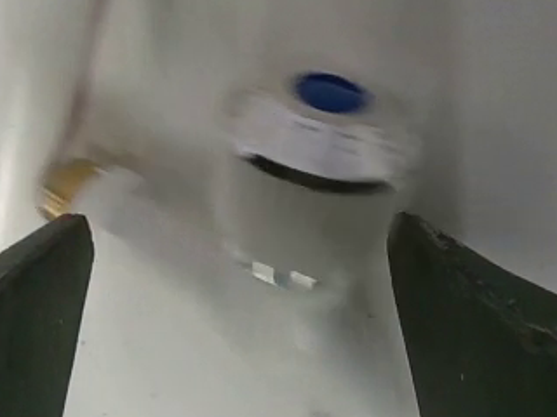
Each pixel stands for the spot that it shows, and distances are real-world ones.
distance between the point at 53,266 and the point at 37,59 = 9.7 cm
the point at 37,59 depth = 19.4 cm
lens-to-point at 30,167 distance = 21.2 cm
